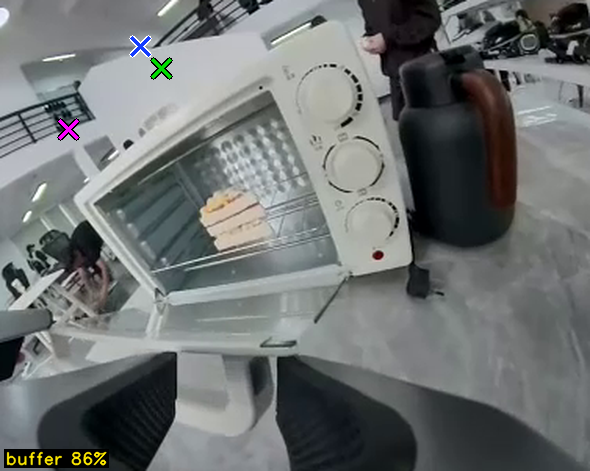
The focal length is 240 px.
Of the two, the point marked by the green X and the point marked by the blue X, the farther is the point marked by the blue X.
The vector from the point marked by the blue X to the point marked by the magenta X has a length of 3.454 meters.
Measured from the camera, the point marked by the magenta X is 3.171 meters away.
